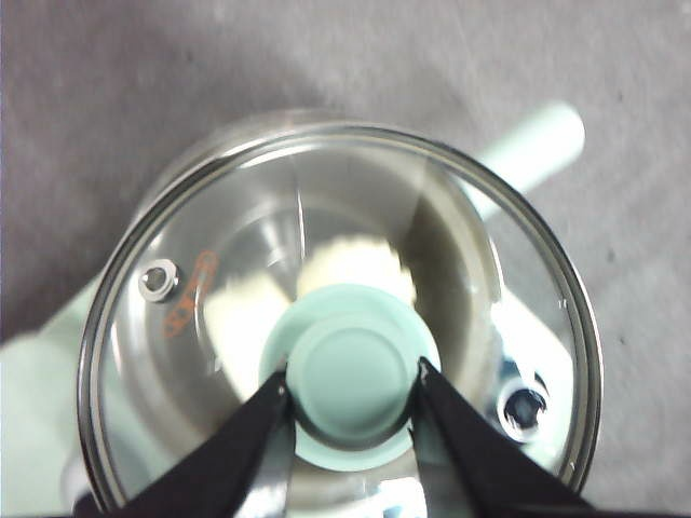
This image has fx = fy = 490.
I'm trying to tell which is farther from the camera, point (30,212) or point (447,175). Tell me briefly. Point (30,212) is farther.
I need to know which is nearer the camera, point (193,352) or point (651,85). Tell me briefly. Point (193,352), I think.
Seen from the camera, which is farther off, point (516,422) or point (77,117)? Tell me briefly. Probably point (77,117).
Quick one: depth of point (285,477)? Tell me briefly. I'd say 9.8cm.
